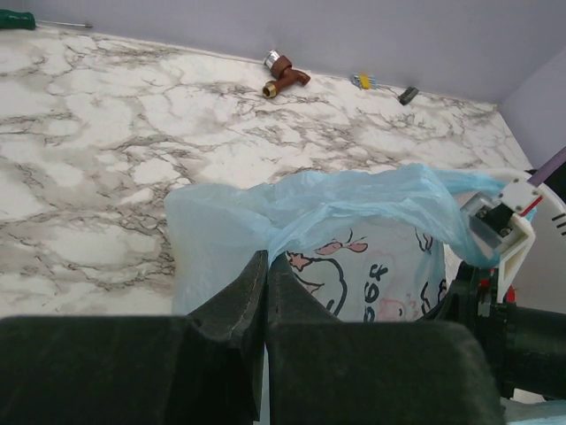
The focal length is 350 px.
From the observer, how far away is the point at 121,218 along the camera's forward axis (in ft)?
1.35

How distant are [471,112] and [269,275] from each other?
895 millimetres

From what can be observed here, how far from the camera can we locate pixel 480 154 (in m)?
0.76

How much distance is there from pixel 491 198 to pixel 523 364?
10.8cm

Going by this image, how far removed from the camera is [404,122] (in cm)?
71.2

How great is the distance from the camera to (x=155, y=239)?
1.352 ft

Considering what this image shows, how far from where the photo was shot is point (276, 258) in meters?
0.14

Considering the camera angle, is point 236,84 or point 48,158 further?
point 236,84

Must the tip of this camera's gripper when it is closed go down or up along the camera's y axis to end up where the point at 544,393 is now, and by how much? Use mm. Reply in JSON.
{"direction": "down", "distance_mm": 91}

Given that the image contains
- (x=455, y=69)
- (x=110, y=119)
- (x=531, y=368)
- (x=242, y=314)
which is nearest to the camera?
(x=242, y=314)

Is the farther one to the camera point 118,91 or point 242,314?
point 118,91

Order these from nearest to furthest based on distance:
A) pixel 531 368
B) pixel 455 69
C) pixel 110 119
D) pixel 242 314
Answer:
1. pixel 242 314
2. pixel 531 368
3. pixel 110 119
4. pixel 455 69

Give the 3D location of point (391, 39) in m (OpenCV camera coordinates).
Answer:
(0.206, -0.343, 0.666)

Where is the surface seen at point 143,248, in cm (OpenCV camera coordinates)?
(-16.5, 3.7, 40.2)

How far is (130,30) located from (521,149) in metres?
0.88

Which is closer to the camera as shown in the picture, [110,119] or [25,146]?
[25,146]

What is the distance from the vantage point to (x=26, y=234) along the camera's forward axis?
365 mm

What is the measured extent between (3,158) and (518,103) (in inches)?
41.68

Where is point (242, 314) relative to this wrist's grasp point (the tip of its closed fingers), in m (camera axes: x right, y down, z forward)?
(-0.004, 0.004, -0.068)

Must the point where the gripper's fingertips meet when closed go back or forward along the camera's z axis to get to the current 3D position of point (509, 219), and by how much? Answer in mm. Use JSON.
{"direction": "forward", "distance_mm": 77}

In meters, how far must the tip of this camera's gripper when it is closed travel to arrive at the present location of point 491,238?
0.17

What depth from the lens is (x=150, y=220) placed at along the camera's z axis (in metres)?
0.42

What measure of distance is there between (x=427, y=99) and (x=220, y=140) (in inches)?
20.72

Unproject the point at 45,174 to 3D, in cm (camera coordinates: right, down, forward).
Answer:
(-28.2, -4.9, 40.3)

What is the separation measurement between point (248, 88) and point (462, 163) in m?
0.46

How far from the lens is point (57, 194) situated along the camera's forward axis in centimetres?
39.6

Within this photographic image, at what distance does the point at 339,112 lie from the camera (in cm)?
65.0
